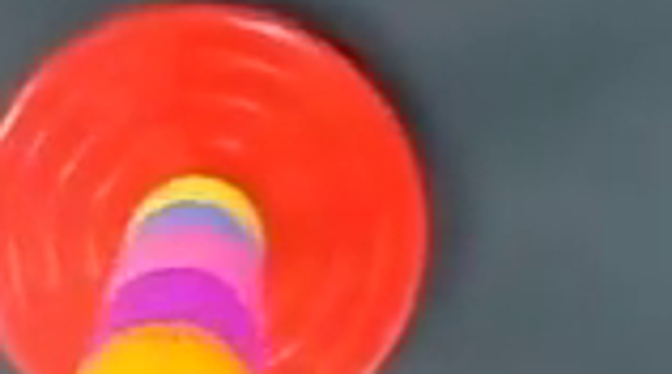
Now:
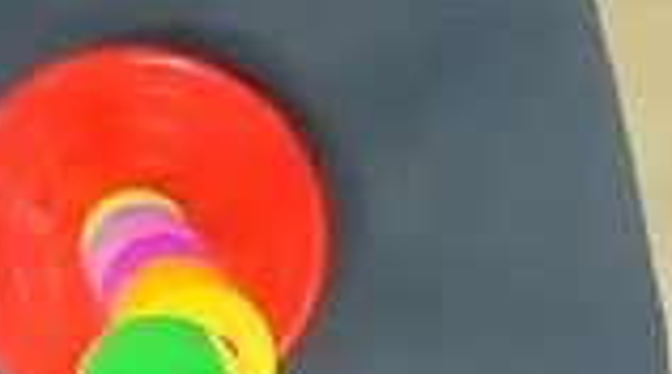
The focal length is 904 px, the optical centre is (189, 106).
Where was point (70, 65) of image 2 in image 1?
[134, 18]
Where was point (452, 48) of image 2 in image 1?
[598, 37]
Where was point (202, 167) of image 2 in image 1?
[282, 141]
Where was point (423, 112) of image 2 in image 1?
[556, 111]
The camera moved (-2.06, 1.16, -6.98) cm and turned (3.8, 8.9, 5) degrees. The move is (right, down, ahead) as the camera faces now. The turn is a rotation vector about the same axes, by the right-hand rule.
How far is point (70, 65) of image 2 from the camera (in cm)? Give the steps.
Match in image 1: (134, 18)
Lens distortion: small
Without the rotation = (134, 18) rotated by (-3.8, -8.9, -5) degrees = (-14, 88)
Shift in x = -14 - 70 = -84 px
Pixels from centre = -14 - 189 = -203 px
Depth = (focal length * move right - pixels from centre * move ahead) / shift = (904 * (-2.06) - (-203) * (-6.98)) / (-84) = (-1862.24 - 1416.94) / (-84) = -3279.18 / (-84) = 39.0 cm
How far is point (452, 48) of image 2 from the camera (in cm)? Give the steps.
Match in image 1: (598, 37)
Lens distortion: too large to triangulate
Estimated depth ~ 42.5 cm
